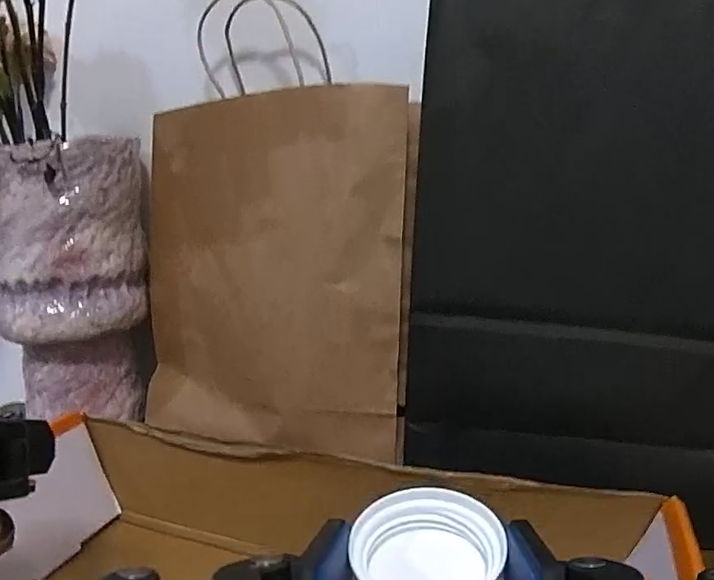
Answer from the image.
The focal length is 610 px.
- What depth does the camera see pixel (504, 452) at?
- 33 centimeters
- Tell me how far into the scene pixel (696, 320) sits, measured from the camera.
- 29 centimeters
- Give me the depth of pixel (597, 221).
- 30 centimeters
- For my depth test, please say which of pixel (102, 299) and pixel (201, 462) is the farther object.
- pixel (102, 299)
